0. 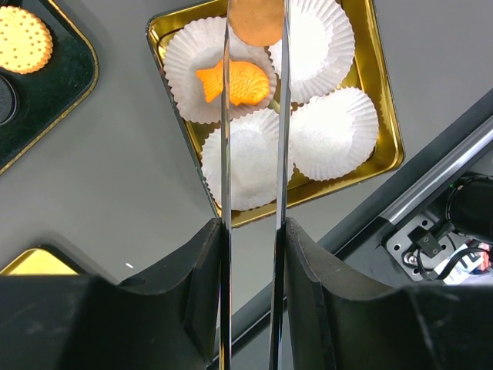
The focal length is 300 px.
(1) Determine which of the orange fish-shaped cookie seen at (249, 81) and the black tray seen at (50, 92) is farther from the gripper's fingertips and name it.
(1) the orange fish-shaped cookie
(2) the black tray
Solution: 2
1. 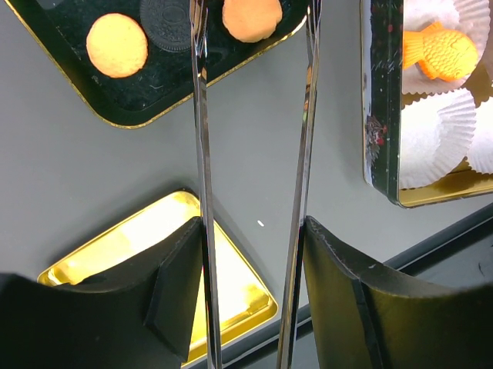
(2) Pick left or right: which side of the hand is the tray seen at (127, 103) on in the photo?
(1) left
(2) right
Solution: 1
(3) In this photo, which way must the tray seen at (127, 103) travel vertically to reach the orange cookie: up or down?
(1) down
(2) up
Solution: 2
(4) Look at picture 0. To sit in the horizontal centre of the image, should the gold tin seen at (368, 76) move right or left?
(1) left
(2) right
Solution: 1
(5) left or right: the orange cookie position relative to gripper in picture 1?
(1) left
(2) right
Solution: 1
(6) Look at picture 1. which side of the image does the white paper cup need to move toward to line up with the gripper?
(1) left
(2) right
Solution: 1
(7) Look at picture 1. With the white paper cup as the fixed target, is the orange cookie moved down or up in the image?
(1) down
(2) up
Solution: 1
